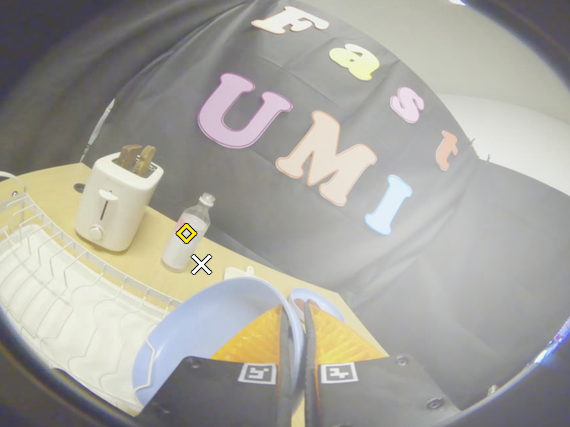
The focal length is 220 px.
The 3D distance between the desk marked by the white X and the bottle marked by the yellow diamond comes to 15.9 cm.
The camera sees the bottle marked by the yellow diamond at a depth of 36.9 cm.
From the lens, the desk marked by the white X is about 48.9 cm away.
